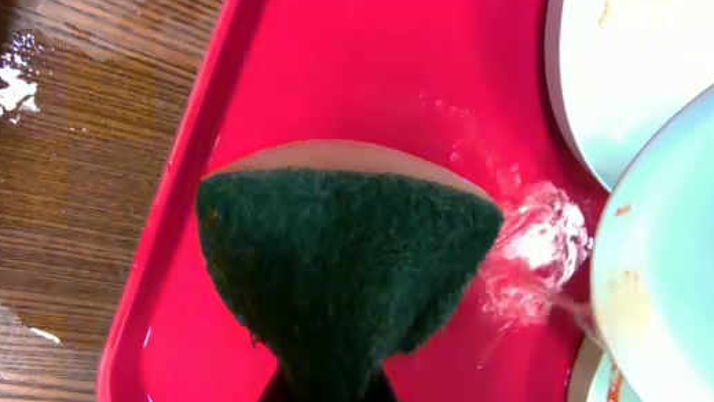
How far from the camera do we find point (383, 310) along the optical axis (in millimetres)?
70

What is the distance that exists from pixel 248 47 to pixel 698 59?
22.4cm

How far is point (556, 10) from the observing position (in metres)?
0.193

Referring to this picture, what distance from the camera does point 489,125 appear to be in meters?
0.204

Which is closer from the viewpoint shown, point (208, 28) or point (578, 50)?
point (208, 28)

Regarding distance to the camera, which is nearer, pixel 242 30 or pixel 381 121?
pixel 242 30

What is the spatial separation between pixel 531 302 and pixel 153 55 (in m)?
0.204

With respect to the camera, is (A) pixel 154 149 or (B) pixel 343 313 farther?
(A) pixel 154 149

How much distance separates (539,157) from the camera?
0.709 feet

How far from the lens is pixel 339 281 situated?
6.9 centimetres

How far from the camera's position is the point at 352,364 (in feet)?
0.224

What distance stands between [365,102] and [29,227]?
0.130 metres

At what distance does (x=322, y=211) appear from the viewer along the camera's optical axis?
0.068 m

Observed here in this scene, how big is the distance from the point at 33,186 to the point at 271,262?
0.408 ft

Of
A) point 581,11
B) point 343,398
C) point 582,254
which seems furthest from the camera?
point 582,254

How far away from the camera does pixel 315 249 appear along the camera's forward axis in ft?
0.223

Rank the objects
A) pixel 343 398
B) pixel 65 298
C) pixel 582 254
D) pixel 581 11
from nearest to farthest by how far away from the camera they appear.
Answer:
1. pixel 343 398
2. pixel 65 298
3. pixel 581 11
4. pixel 582 254

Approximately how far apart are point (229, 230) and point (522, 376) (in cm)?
21.5

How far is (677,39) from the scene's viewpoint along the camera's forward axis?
22.8cm

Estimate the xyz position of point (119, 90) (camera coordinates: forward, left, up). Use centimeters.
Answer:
(15.1, 8.3, 3.8)

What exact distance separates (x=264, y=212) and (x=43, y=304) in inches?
5.24

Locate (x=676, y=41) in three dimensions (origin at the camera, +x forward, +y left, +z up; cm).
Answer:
(22.8, -15.6, 7.8)

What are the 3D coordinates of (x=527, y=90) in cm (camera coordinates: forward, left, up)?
(20.8, -7.7, 5.0)
